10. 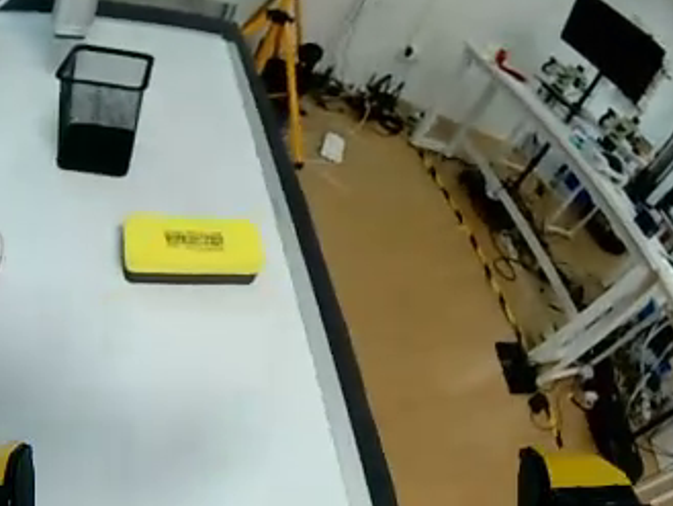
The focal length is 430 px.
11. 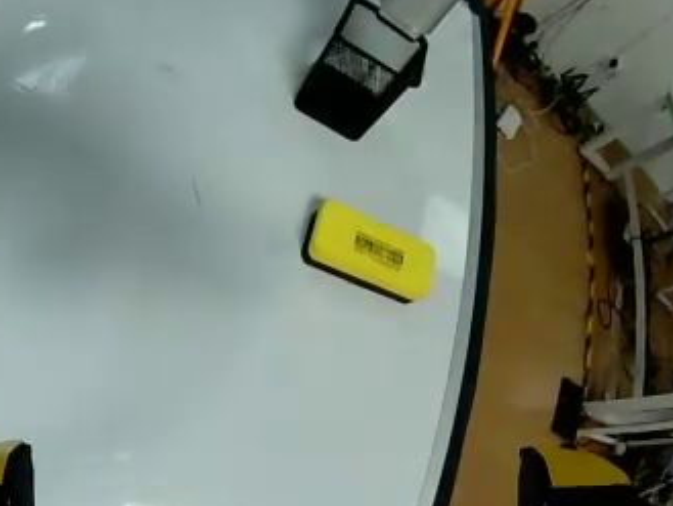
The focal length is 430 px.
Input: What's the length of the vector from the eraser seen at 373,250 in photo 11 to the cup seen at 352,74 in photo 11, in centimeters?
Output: 14.4
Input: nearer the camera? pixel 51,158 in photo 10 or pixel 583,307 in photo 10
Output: pixel 51,158 in photo 10
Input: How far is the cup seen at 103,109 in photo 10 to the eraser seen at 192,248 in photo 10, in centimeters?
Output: 14.2
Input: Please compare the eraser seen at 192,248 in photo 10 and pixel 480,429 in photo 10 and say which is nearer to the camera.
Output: eraser seen at 192,248 in photo 10
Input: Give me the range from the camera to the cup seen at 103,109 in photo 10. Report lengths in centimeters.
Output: 30.4
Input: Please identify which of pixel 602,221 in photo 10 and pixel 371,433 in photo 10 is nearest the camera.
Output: pixel 371,433 in photo 10
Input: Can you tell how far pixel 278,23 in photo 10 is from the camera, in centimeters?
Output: 166.8
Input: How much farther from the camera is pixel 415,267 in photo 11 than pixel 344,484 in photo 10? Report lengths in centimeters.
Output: 8.5
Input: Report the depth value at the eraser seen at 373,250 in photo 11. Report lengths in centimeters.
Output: 34.3
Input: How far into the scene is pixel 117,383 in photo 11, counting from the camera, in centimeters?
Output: 24.9
